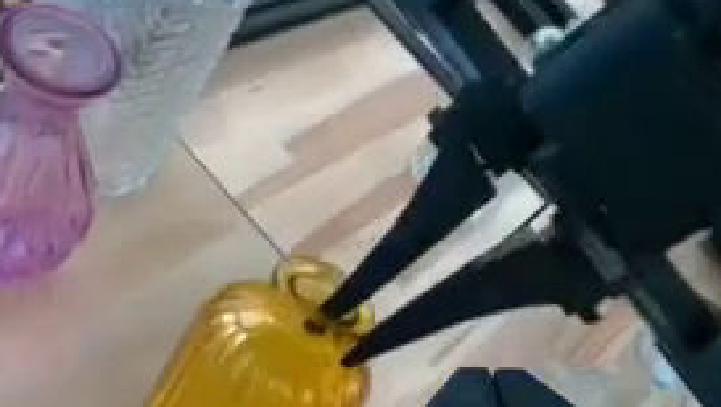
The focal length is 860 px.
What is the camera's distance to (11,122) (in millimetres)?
280

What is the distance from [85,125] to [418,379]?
0.226 meters

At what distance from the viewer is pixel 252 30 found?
56.1 centimetres

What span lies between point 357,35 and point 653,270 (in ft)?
1.411

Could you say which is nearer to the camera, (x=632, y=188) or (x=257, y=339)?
(x=632, y=188)

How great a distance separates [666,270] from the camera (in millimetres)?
232

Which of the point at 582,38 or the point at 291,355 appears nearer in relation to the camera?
the point at 582,38

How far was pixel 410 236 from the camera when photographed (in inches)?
9.66

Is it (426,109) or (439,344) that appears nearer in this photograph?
(439,344)

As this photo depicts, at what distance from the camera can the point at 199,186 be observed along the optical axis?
0.412 metres

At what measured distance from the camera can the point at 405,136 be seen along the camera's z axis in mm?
592

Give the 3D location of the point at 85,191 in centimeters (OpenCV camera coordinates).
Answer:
(-10.0, -0.4, 32.3)

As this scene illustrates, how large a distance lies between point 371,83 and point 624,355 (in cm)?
25.8

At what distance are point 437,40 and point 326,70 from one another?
346mm

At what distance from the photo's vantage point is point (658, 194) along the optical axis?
219 mm

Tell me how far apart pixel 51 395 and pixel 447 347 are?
24.4 centimetres

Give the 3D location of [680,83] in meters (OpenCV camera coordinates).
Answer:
(0.081, -0.030, 0.212)

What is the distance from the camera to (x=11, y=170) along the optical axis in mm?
287

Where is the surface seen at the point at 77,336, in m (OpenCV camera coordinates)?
(-0.109, 0.052, 0.337)

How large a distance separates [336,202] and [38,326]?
0.224 meters

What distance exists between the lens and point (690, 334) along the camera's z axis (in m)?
0.230

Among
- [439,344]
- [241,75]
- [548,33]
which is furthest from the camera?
[548,33]

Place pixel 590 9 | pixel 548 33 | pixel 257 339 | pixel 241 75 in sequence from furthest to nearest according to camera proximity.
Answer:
1. pixel 590 9
2. pixel 548 33
3. pixel 241 75
4. pixel 257 339
